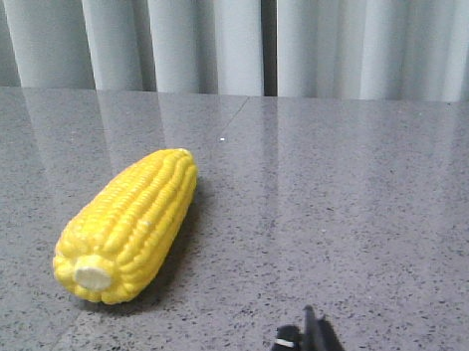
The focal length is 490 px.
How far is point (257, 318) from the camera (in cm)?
24.7
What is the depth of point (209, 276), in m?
0.281
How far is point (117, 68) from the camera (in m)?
0.703
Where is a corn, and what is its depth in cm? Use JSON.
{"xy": [113, 249], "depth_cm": 23.4}
